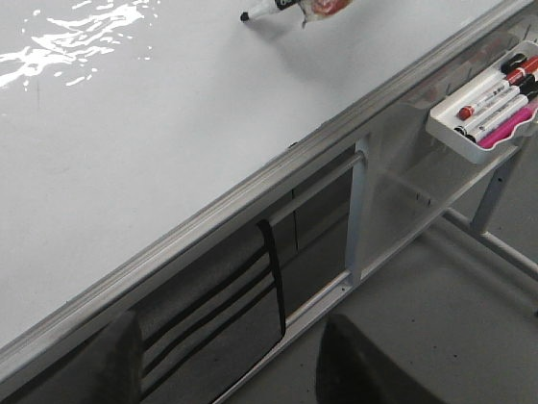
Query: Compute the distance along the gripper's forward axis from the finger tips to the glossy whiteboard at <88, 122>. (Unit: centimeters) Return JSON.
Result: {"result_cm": 21.0}
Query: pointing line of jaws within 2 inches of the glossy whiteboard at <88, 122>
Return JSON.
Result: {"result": false}
